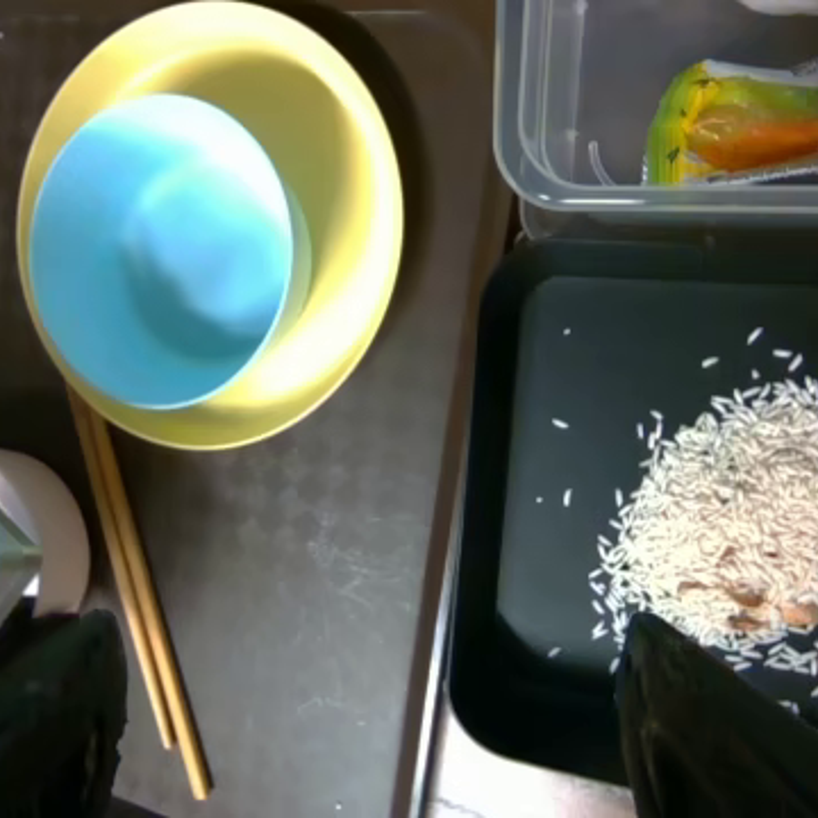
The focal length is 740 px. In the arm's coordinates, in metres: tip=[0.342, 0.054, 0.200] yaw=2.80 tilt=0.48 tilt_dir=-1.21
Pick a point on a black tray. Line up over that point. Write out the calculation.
Black tray: pixel (605, 314)
Spot straight below the gripper: (533, 459)
Gap right in the image ≈ 0.025 m
Gap up in the image ≈ 0.057 m
Image right, in the arm's axes = (cos(yaw), sin(yaw)) = (cos(2.80), sin(2.80)) = (-0.942, 0.335)
Image up, in the arm's axes = (-sin(yaw), cos(yaw)) = (-0.335, -0.942)
Move = gap right × image right + gap up × image up = 0.025 × (-0.942, 0.335) + 0.057 × (-0.335, -0.942) = (-0.043, -0.045) m
Goal = tip + move = (0.342, 0.054) + (-0.043, -0.045) = (0.299, 0.009) m
Distance to move = √((-0.043)² + (-0.045)²) = 0.062 m
Lined up already (within 0.02 m)? 0.062 ≥ 0.02, so no
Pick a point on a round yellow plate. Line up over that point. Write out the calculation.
Round yellow plate: pixel (221, 53)
Spot straight below the gripper: (533, 459)
Gap right in the image ≈ -0.130 m
Gap up in the image ≈ 0.166 m
Image right, in the arm's axes = (cos(yaw), sin(yaw)) = (cos(2.80), sin(2.80)) = (-0.942, 0.335)
Image up, in the arm's axes = (-sin(yaw), cos(yaw)) = (-0.335, -0.942)
Move = gap right × image right + gap up × image up = -0.130 × (-0.942, 0.335) + 0.166 × (-0.335, -0.942) = (0.067, -0.200) m
Goal = tip + move = (0.342, 0.054) + (0.067, -0.200) = (0.409, -0.146) m
Distance to move = √(0.067² + (-0.200)²) = 0.211 m
Lined up already (within 0.02 m)? 0.211 ≥ 0.02, so no
